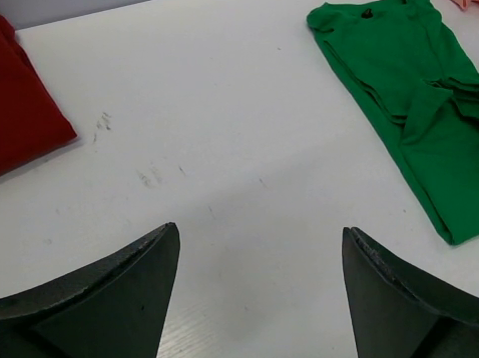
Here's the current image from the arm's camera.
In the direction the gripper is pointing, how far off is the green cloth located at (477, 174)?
Roughly 23.0 centimetres
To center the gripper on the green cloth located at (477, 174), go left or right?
Right
